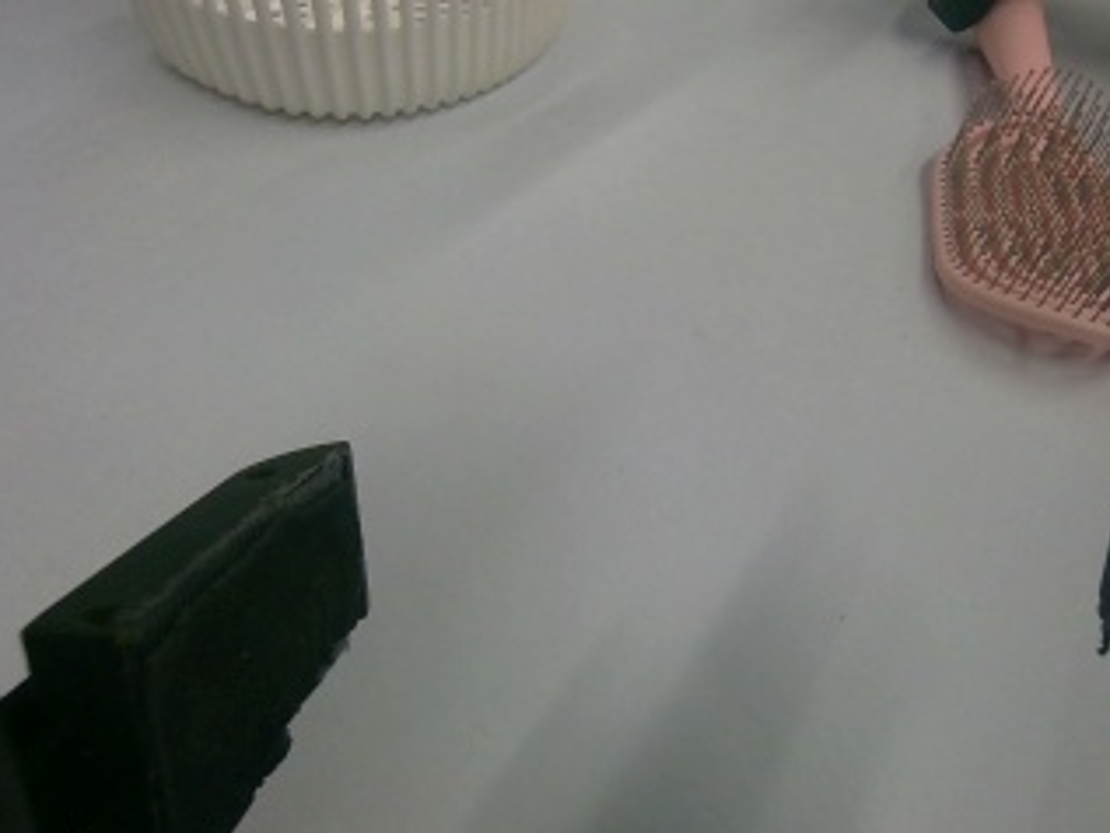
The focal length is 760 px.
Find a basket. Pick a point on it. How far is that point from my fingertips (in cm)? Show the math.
Where the fingertips would meet: at (730, 470), depth ≈ 11.4 cm
Basket: at (341, 61), depth ≈ 22.5 cm
Ahead = object depth − fingertip depth = 22.5 − 11.4 = 11.1 cm
Right of the fingertips ≈ -10.6 cm
Down from the fingertips ≈ -11.4 cm
Straight-line distance = √(ahead² + right² + down²) = √(11.1² + (-10.6)² + (-11.4)²) = 19.1 cm
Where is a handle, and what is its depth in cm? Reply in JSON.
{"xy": [1013, 61], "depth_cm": 31.9}
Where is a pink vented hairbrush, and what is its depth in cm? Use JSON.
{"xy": [1055, 250], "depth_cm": 24.9}
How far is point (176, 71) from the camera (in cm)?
25.0
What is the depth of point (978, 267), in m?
0.238
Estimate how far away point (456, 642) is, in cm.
15.3
